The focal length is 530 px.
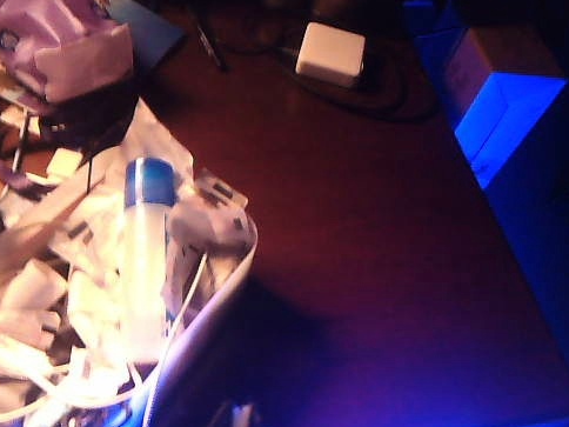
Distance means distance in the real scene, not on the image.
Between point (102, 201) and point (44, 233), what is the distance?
0.049 meters

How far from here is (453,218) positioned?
571 millimetres

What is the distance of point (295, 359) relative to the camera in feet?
1.479

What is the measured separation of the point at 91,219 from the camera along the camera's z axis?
1.339 feet

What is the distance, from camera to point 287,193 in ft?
1.798

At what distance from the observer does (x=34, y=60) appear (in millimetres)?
500

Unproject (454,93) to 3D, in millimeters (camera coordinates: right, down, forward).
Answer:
(264, -187, 823)

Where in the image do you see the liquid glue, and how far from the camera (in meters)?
(147,259), 0.395 meters

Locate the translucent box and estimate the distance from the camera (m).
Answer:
[214, 294], 0.400 m

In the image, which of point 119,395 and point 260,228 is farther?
point 260,228

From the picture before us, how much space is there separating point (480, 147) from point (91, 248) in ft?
2.182

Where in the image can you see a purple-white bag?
(53,27)

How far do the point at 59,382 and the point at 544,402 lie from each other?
394mm

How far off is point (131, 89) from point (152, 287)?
28.4 centimetres

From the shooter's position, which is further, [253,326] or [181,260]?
[253,326]

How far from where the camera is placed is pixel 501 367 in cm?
48.0

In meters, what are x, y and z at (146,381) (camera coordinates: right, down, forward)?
(-0.087, 0.105, 0.341)

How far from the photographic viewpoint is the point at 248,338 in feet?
1.488

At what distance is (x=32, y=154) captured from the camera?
1.696 ft

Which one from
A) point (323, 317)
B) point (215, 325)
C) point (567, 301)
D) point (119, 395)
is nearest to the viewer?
point (119, 395)
